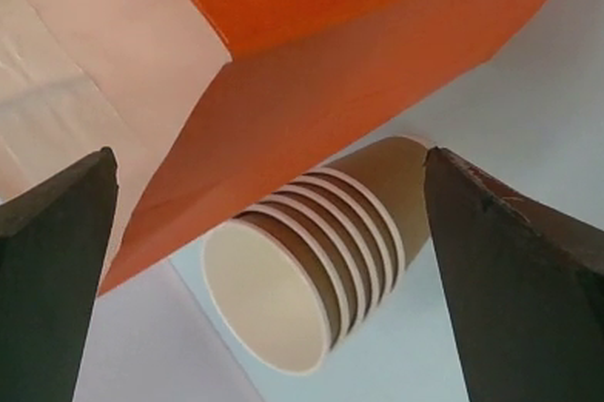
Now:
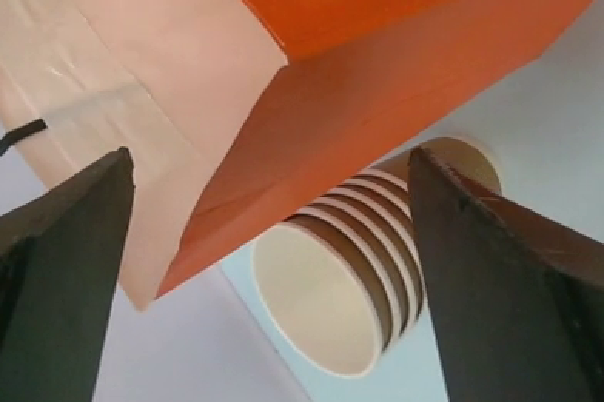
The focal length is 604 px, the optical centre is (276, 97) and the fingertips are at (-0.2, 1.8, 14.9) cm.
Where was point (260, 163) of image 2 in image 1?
[206, 160]
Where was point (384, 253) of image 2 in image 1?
[334, 251]
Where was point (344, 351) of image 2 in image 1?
[292, 349]
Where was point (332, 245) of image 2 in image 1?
[282, 243]
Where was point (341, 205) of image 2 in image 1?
[292, 203]
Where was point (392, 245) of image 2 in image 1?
[342, 243]
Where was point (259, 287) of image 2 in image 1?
[209, 284]
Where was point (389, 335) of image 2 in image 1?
[337, 332]
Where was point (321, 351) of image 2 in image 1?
[269, 348]
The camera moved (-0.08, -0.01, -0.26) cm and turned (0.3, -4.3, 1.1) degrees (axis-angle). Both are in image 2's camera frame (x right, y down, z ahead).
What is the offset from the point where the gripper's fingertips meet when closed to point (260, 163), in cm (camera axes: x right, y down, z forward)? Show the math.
In image 1: (206, 160)
Lens distortion: small
Corrected for the turn = (206, 160) rotated by (-0.3, 4.3, -1.1) degrees = (253, 164)
Shift in x = 253 − 260 = -7 px, too small to triangulate
Estimated depth ≈ 14.8 cm
Right of the camera = (x − centre x) × depth / focal length = (260 − 276) × 14.8 / 604 = -0.4 cm
Down from the camera = (y − centre y) × depth / focal length = (163 − 97) × 14.8 / 604 = 1.6 cm
Offset = (right, down, depth) − fingertips = (-0.4, 1.6, 14.8) − (-0.2, 1.8, 14.9) = (-0.2, -0.2, -0.1) cm
If I closed now, would that point be between the fingertips? yes
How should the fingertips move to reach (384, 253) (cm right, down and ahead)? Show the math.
In image 1: (334, 251)
Lens distortion: small
Corrected for the turn = (334, 251) rotated by (-0.3, 4.3, -1.1) degrees = (383, 254)
Shift in x = 383 − 384 = -1 px, too small to triangulate
Estimated depth ≈ 30.0 cm
Right of the camera = (x − centre x) × depth / focal length = (384 − 276) × 30.0 / 604 = 5.4 cm
Down from the camera = (y − centre y) × depth / focal length = (253 − 97) × 30.0 / 604 = 7.7 cm
Offset = (right, down, depth) − fingertips = (5.4, 7.7, 30.0) − (-0.2, 1.8, 14.9) = (5.6, 5.9, 15.1) cm
If I closed now, would that point be between the fingertips? no
